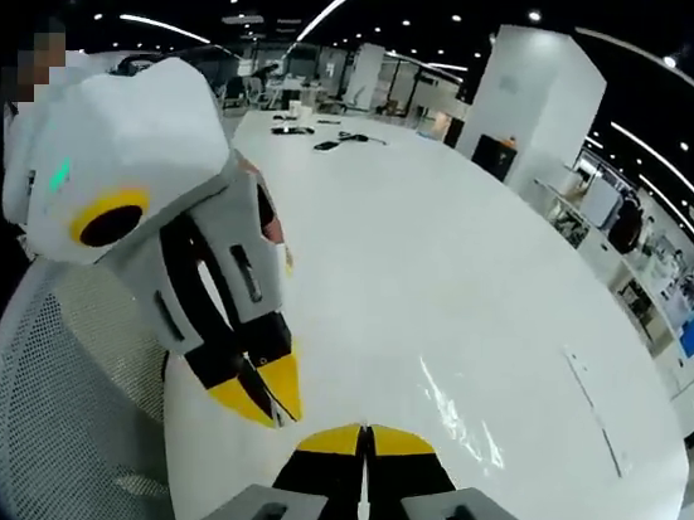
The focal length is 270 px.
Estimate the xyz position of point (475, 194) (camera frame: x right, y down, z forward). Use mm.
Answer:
(435, -239, 825)

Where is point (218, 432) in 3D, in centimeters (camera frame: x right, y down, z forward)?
(-11.6, 14.5, 17.6)

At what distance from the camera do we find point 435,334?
0.317m

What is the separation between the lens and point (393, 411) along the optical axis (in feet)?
0.747

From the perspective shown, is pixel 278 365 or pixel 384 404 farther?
pixel 384 404

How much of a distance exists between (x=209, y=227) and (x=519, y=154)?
2634 millimetres

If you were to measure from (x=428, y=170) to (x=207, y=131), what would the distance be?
91.1 cm

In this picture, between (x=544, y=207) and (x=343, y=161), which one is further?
(x=544, y=207)

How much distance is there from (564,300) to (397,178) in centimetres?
55.0

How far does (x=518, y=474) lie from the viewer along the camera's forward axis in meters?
0.175

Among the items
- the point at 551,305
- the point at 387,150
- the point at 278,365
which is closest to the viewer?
the point at 278,365

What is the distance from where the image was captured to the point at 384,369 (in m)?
0.264

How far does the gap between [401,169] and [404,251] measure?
18.13 inches

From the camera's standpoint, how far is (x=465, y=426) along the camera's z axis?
222 millimetres

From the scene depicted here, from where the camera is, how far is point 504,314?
378 millimetres

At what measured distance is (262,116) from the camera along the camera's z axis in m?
1.150

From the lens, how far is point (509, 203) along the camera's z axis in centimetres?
89.3

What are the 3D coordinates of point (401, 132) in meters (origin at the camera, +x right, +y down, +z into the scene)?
(0.299, -0.750, 1.404)

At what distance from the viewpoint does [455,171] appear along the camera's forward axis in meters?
0.988

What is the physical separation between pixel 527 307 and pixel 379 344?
321 millimetres

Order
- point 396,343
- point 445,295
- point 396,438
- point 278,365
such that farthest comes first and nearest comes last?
point 445,295
point 396,343
point 278,365
point 396,438

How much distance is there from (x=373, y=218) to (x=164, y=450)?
19.07 inches

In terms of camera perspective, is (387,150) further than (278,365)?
Yes
